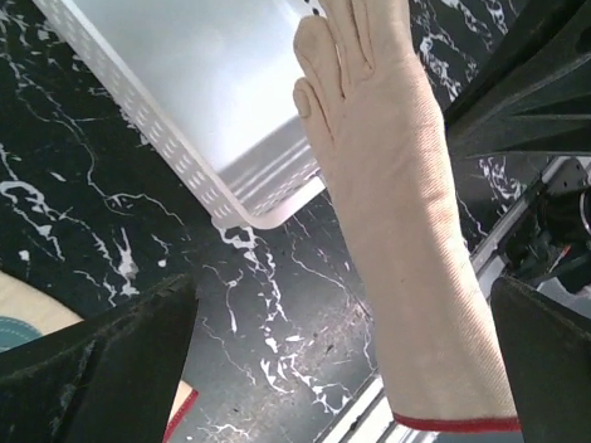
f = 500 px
- Moving a pointer leftward across the image, is the red-trimmed cuff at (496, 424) reached after the cream glove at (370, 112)?
= no
- Picture this frame reflected across its vertical center line. On which side of the red-trimmed cuff, left or right, does the cream glove land?
= right
- Does a leftward nudge carry the fabric at (0, 314) away from the centre or toward the centre of the image?
= away from the centre
